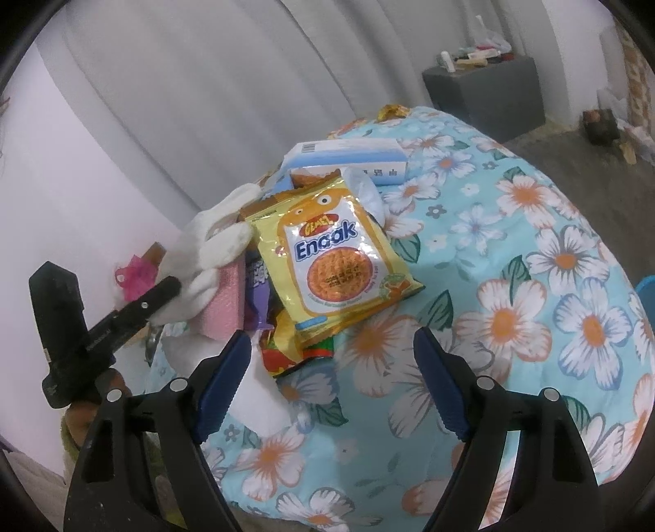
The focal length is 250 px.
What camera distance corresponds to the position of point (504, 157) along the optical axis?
22.5 centimetres

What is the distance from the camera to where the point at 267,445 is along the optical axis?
6.74 inches

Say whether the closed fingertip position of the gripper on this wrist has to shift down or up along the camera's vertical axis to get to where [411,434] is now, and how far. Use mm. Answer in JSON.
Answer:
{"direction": "down", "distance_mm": 65}

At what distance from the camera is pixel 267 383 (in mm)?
212

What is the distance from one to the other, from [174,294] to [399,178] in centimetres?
28.0

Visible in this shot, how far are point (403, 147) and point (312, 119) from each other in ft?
2.94

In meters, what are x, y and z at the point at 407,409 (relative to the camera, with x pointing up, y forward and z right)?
(-0.088, 0.143, 0.051)

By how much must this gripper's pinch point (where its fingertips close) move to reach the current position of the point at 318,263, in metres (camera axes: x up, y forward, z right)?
(0.044, 0.059, -0.010)

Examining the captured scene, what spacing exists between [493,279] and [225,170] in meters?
1.32

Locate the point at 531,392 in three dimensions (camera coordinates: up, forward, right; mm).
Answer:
(-72, 103, 122)

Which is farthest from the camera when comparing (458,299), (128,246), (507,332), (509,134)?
(128,246)

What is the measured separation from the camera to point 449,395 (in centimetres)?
7.1

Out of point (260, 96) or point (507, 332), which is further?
point (260, 96)

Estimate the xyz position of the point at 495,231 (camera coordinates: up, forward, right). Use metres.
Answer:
(0.037, 0.182, 0.143)

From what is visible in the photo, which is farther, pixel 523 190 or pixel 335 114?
pixel 335 114

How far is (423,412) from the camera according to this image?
0.446 feet

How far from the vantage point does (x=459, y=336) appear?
154 mm

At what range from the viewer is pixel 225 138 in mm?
1044

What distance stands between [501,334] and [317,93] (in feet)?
3.90

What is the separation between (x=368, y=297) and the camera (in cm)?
18.4

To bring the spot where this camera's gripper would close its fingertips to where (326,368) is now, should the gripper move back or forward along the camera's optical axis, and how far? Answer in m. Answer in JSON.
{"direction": "forward", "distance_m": 0.066}

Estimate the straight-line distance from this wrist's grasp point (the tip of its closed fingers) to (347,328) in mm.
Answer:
82

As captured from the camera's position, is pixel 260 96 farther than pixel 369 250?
Yes

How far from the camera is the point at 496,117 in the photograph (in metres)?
0.80

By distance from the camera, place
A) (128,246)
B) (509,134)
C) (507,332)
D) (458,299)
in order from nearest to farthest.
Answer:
(507,332) < (458,299) < (509,134) < (128,246)

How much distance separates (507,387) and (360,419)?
3.97 inches

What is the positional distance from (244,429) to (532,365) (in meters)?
0.24
